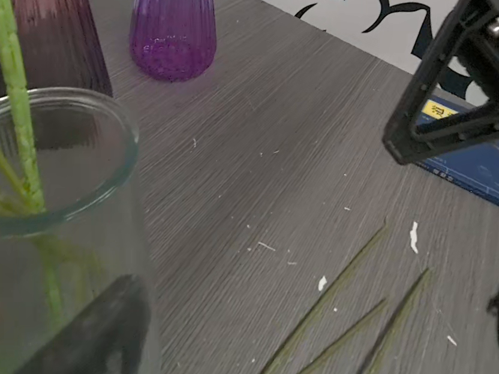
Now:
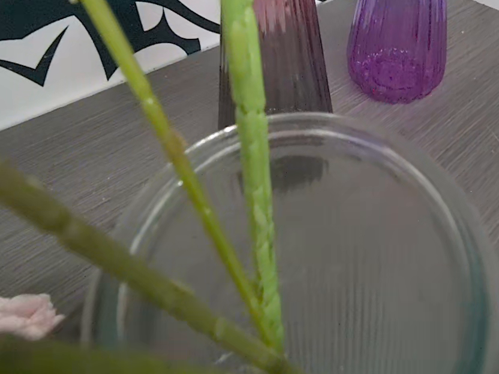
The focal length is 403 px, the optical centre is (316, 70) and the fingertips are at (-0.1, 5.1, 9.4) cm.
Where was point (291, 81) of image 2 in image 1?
[66, 67]
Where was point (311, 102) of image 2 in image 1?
[89, 83]
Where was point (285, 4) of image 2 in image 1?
[57, 3]
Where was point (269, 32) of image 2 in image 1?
[41, 26]
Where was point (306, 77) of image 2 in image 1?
[83, 62]
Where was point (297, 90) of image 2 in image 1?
[74, 73]
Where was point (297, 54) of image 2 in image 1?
[72, 45]
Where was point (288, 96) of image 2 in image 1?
[64, 79]
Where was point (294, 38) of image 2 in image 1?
[67, 31]
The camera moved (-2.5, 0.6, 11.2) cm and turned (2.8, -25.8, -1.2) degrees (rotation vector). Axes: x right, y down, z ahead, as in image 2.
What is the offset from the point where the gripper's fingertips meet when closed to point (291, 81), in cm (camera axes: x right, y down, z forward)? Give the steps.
Same point in image 1: (66, 67)
Lens distortion: small
Corrected for the turn = (66, 67) rotated by (-2.8, 25.8, 1.2) degrees = (273, 83)
Shift in x = 273 − 291 = -18 px
Pixels from centre = 273 − 316 = -43 px
Depth = (focal length × move right − pixels from centre × move ahead) ÷ shift = (403 × (-2.5) − (-43) × 11.2) ÷ (-18) = (-1007.5 − (-481.6)) ÷ (-18) = -525.9 ÷ (-18) = 29.2 cm
Right of the camera = (x − centre x) × depth ÷ focal length = (291 − 316) × 29.2 ÷ 403 = -1.8 cm
Down from the camera = (y − centre y) × depth ÷ focal length = (81 − 70) × 29.2 ÷ 403 = 0.8 cm
From the fingertips = (right, down, depth) − fingertips = (-1.8, 0.8, 29.2) − (-0.1, 5.1, 9.4) = (-1.7, -4.3, 19.8) cm
Between the fingers? no
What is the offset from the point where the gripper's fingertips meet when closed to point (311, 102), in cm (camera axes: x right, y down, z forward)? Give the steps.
Same point in image 1: (89, 83)
Lens distortion: small, but non-square pixels can throw off triangulation
Estimated depth ≈ 31.5 cm
Right of the camera ≈ -0.4 cm
Down from the camera ≈ 2.3 cm
From the fingertips = (right, down, depth) − fingertips = (-0.4, 2.3, 31.5) − (-0.1, 5.1, 9.4) = (-0.3, -2.8, 22.1) cm
Between the fingers? no
